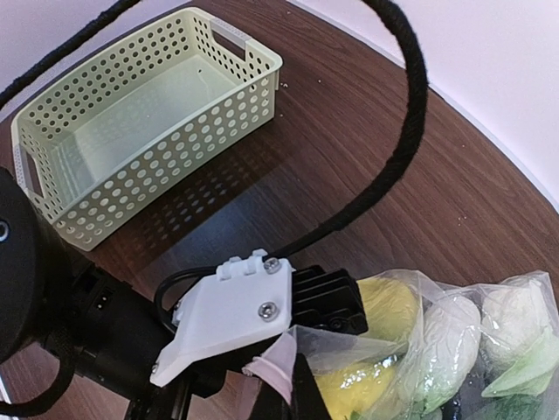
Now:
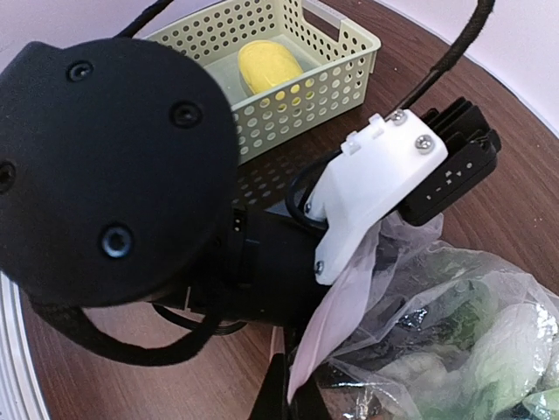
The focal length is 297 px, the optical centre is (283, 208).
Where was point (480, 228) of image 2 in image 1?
[401, 232]
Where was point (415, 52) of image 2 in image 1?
[340, 61]
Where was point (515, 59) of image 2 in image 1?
[441, 61]
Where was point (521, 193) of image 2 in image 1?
[443, 194]
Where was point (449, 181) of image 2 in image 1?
moved
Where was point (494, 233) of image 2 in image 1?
[416, 235]
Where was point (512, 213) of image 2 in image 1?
[434, 215]
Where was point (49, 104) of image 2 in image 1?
out of view
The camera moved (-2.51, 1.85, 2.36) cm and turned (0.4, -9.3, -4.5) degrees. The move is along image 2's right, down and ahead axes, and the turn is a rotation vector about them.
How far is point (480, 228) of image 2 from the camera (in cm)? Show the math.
In image 1: (401, 232)
Lens distortion: too large to triangulate
Estimated depth: about 23.8 cm
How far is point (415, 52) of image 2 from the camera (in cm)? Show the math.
In image 1: (340, 61)
Lens distortion: too large to triangulate
Estimated depth: about 35.6 cm
